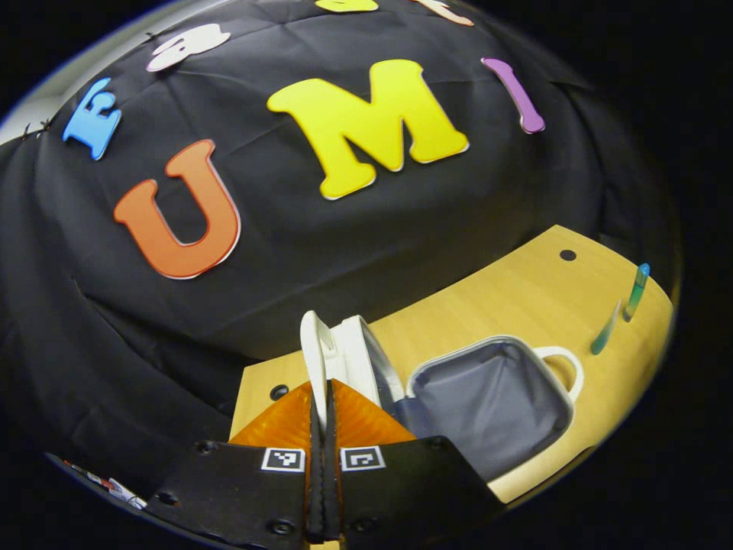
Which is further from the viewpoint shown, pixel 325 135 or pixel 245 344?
pixel 245 344

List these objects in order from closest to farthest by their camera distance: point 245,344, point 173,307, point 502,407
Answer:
point 502,407 → point 173,307 → point 245,344

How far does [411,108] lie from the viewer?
0.369m

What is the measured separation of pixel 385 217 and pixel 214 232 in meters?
0.343

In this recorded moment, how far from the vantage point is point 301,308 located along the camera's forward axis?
1.753ft

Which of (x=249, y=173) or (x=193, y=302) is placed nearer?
(x=249, y=173)

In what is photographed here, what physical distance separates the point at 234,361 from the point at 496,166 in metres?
0.876

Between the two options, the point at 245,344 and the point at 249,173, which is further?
the point at 245,344

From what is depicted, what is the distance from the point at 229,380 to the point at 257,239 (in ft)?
1.715

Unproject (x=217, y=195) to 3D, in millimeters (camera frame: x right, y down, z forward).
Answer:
(-275, -176, 386)

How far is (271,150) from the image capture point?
0.370 meters

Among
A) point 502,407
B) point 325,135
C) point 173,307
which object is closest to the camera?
point 502,407

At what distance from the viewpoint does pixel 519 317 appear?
43.0 cm

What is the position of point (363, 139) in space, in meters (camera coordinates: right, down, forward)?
(0.004, -0.280, 0.389)

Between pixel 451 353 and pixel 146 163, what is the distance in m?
0.717

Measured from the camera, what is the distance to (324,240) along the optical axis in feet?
1.541

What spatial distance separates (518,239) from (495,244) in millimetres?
86

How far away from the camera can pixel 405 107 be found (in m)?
0.366

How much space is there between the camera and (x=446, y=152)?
423mm

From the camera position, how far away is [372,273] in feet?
1.718

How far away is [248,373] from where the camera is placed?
21.81 inches

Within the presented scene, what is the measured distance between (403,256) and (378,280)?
0.265ft

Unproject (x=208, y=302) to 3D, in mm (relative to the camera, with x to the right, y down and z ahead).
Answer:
(-359, 73, 483)
